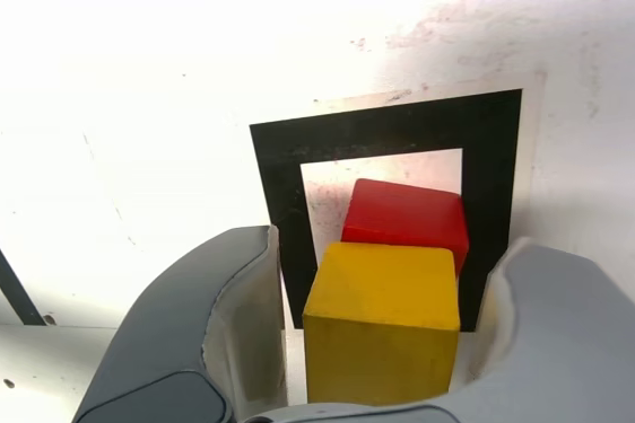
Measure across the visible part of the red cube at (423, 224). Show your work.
True span: about 4.2 cm
Endpoints: (350, 202), (467, 238)
Apparent span = sqrt((467 - 350)^2 + (238 - 202)^2) = 122 px
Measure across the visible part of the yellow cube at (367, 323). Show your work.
True span: about 4.0 cm
Endpoints: (304, 321), (458, 327)
Apparent span = sqrt((458 - 304)^2 + (327 - 321)^2) = 154 px
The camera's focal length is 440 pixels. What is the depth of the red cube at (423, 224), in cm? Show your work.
Distance from the camera = focal length * true span / apparent span = 440 * 4.2 / 122 = 15.1 cm
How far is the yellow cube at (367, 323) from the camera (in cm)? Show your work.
Distance from the camera = focal length * true span / apparent span = 440 * 4.0 / 154 = 11.4 cm
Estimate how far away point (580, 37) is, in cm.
13.4
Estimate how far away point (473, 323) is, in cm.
20.0
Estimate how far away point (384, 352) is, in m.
0.119
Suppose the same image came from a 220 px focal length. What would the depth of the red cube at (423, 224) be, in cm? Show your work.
Distance from the camera = focal length * true span / apparent span = 220 * 4.2 / 122 = 7.6 cm
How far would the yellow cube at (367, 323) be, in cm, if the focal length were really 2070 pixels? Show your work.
Distance from the camera = focal length * true span / apparent span = 2070 * 4.0 / 154 = 53.8 cm
